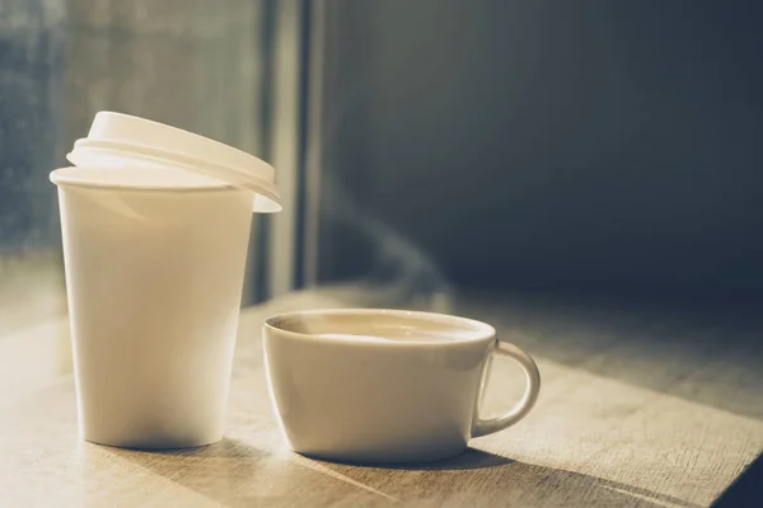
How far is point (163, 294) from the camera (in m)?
0.818
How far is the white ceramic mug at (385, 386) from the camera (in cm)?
81.4
